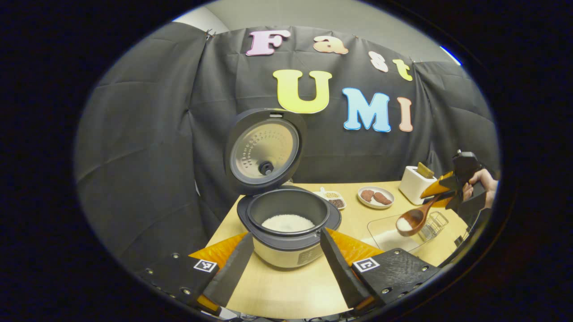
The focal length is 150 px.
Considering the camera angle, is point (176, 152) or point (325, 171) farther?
point (325, 171)

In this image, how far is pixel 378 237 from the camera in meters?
0.373

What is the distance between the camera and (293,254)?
23.3cm

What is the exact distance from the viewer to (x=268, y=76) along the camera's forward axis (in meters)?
0.676

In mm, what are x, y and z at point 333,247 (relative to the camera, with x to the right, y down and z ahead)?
(38, 78, 95)

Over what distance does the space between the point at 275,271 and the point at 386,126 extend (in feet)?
3.500

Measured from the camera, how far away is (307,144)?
808mm

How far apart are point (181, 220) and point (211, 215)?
293 millimetres

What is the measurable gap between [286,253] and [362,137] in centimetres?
84.1

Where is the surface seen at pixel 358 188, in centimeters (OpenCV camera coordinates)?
(41.9, 16.1, 76.2)

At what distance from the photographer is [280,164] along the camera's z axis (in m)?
0.450

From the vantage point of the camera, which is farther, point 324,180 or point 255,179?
point 324,180

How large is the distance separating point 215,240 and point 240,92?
827mm

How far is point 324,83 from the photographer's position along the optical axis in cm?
69.7

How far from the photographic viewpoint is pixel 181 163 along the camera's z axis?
63.4 centimetres

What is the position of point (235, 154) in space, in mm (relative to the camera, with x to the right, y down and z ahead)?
(-124, -27, 323)

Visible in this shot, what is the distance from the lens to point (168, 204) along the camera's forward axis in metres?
0.522

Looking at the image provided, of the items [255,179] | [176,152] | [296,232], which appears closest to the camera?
[296,232]

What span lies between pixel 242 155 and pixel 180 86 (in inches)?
28.80

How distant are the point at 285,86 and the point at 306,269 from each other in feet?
3.052

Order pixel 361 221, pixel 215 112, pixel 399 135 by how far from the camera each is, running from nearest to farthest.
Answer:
1. pixel 361 221
2. pixel 215 112
3. pixel 399 135

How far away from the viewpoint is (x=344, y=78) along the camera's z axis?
688 mm

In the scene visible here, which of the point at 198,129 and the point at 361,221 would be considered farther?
the point at 198,129
